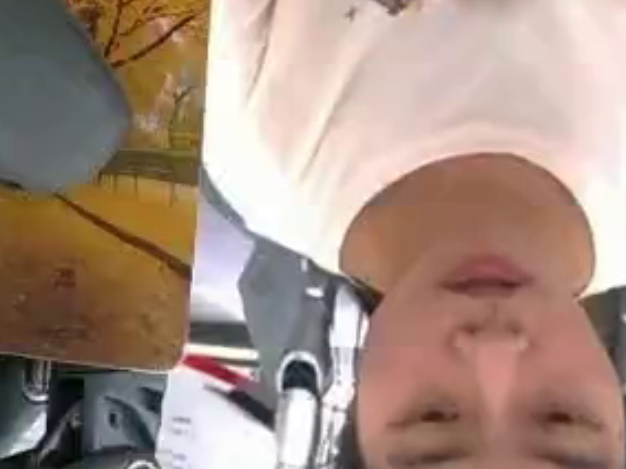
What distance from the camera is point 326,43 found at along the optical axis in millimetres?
719

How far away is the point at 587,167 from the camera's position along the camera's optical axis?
2.255 ft

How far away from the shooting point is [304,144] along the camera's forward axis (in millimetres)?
726

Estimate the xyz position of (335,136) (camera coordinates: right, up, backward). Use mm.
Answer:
(12, 71, -715)

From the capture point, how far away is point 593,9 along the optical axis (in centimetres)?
69.5

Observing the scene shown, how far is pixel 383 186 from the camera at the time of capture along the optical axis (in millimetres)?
699

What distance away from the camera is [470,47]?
699mm

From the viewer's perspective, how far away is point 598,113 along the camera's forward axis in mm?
690

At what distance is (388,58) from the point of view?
710 millimetres

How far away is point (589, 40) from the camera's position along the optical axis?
0.693 m
